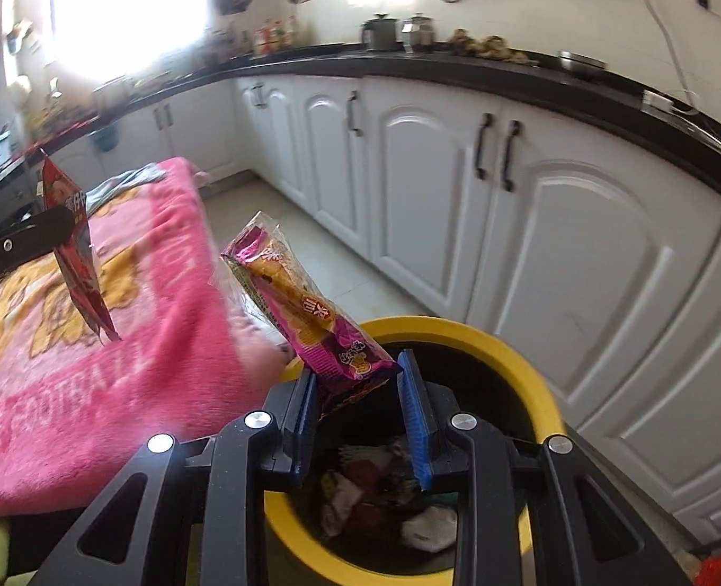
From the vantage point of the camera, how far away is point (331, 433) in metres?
0.405

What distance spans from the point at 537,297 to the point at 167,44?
8.035ft

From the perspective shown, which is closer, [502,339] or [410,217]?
[502,339]

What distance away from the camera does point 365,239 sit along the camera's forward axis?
1040 millimetres

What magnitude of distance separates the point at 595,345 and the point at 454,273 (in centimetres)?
37.3

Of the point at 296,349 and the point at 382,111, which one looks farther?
the point at 382,111

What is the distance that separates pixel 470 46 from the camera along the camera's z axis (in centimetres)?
73.8

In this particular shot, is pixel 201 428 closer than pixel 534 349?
Yes

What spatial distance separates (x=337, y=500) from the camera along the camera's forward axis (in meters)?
0.294

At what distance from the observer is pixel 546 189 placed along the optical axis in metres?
0.444

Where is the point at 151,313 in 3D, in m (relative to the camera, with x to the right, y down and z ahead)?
(-0.232, 0.025, 0.307)

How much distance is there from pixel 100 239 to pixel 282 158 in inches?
40.42

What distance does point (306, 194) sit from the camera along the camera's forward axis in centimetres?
128.0

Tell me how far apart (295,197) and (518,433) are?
1334 millimetres

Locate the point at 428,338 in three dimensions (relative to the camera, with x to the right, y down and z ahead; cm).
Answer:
(7.2, 4.8, 33.7)

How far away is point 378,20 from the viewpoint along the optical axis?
3.207 feet

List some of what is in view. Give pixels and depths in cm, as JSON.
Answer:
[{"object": "pink blanket", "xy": [98, 355], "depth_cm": 26.2}, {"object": "purple wrapper", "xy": [311, 317], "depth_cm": 11.1}]

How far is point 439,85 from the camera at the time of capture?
0.506 metres
